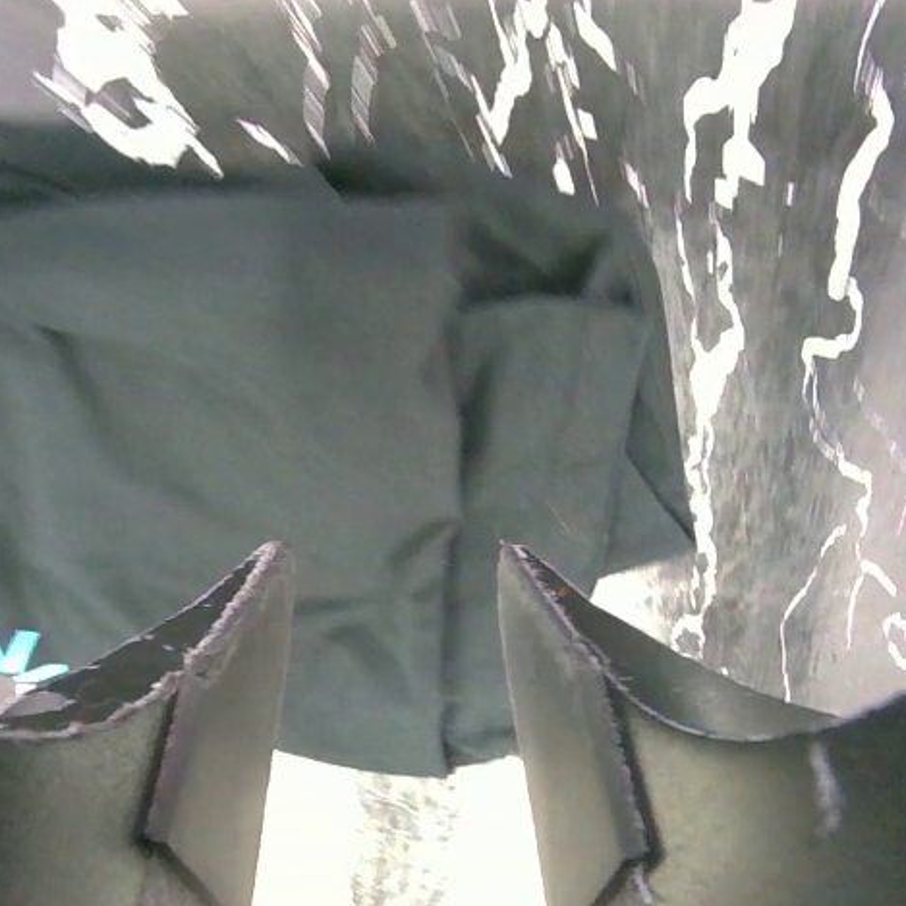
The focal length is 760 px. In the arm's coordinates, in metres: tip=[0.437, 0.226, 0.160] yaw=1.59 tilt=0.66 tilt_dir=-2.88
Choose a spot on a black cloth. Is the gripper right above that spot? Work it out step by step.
Black cloth: pixel (387, 362)
Going straight down, the gripper lands at: (455, 451)
Gap right in the image ≈ -0.020 m
Gap up in the image ≈ 0.030 m
Image right, in the arm's axes = (cos(yaw), sin(yaw)) = (cos(1.59), sin(1.59)) = (-0.019, 1.000)
Image up, in the arm's axes = (-sin(yaw), cos(yaw)) = (-1.000, -0.019)
Move = gap right * image right + gap up * image up = -0.020 * (-0.019, 1.000) + 0.030 * (-1.000, -0.019) = (-0.030, -0.021) m
Goal = tip + move = (0.437, 0.226) + (-0.030, -0.021) = (0.407, 0.205) m
Distance to move = sqrt((-0.030)^2 + (-0.021)^2) = 0.037 m
Lined up (within 0.02 m)? 0.037 >= 0.02, so no
